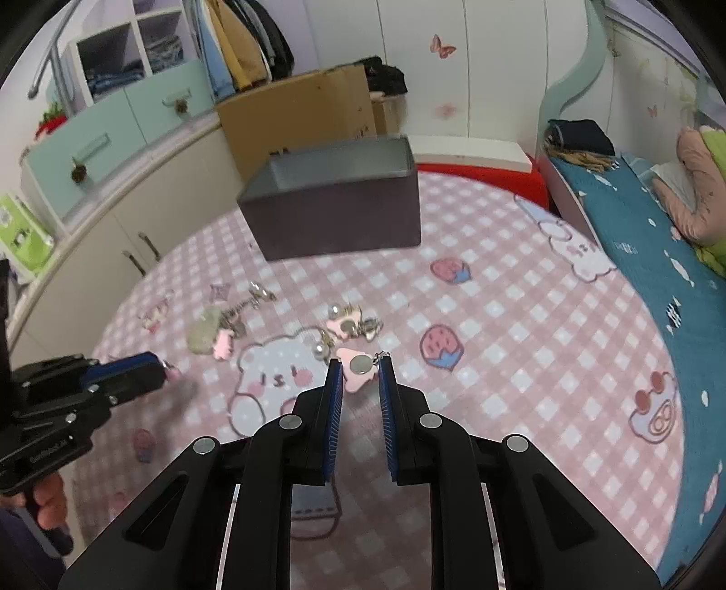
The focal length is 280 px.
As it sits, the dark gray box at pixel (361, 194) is 6.8 centimetres tall.
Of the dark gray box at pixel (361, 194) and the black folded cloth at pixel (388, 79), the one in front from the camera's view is the dark gray box.
